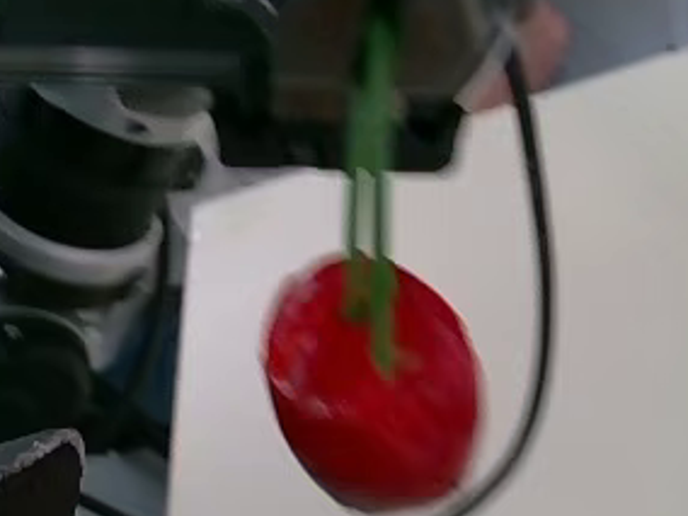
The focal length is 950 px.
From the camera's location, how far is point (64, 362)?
294 mm

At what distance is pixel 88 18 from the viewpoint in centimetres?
13.0

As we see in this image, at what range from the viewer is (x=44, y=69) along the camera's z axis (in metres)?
0.13

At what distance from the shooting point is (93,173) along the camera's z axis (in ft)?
0.89

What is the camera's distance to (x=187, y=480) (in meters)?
0.45

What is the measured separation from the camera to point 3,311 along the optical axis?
28.3 centimetres

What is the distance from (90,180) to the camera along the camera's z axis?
271 millimetres

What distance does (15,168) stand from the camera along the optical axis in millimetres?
272

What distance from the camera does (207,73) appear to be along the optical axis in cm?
12.8
